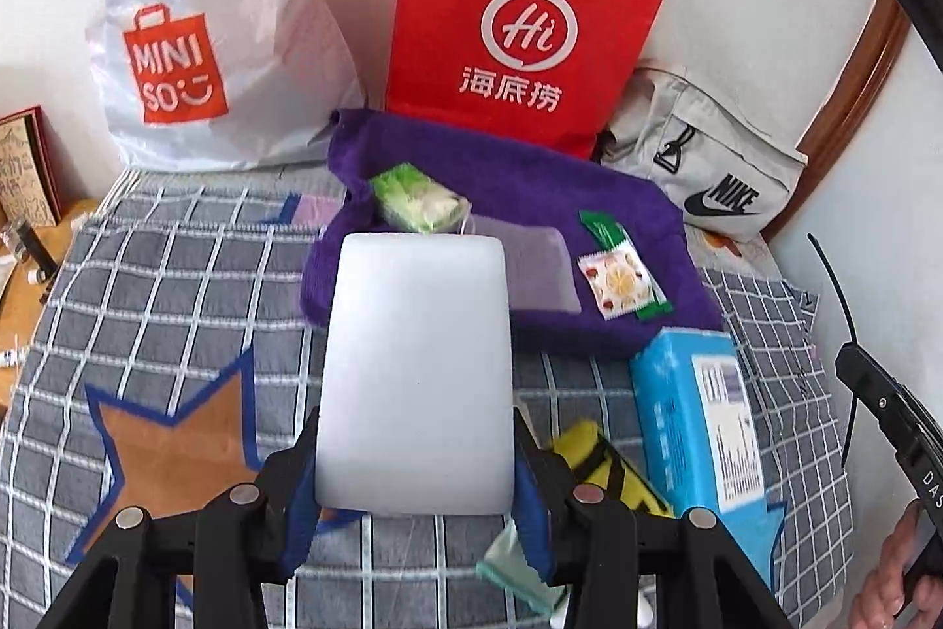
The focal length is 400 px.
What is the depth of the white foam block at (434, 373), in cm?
9.8
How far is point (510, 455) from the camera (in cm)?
9.2
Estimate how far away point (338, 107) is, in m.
0.318
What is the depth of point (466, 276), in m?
0.106
